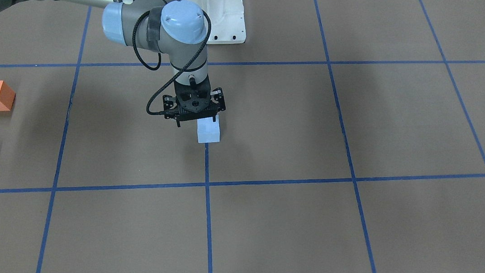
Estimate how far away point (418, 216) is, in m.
0.823
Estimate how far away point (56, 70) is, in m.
0.965
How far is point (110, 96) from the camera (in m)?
0.928
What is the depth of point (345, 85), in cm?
99.0
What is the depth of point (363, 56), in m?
1.045
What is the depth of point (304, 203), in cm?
82.4
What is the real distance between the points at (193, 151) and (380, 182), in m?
0.522
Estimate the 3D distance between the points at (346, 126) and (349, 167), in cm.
12.7
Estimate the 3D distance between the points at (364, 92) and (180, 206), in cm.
66.1
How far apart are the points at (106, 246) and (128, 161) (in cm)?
22.1
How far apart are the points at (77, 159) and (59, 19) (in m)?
0.522
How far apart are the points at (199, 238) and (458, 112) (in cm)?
87.1
